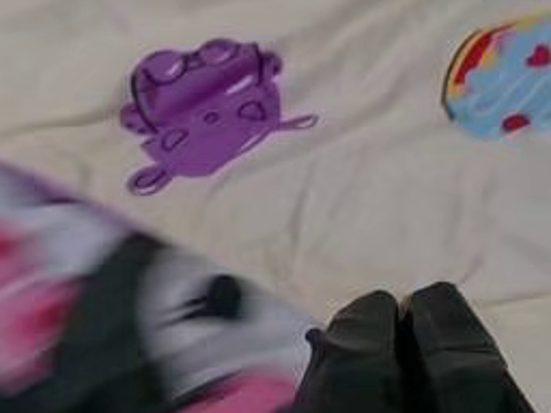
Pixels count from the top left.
the spot at pixel 270,76 vs the spot at pixel 16,265 nearer camera:
the spot at pixel 16,265
how much farther the spot at pixel 102,26 is than the spot at pixel 341,285:
153 mm
more distant: the spot at pixel 349,257 or the spot at pixel 330,9:
the spot at pixel 330,9
camera depth of the spot at pixel 338,375:
81 mm
straight-line distance the spot at pixel 270,76 to the spot at pixel 349,257:
141 mm
est. distance the spot at pixel 102,26 to the spot at pixel 330,9:
131 mm
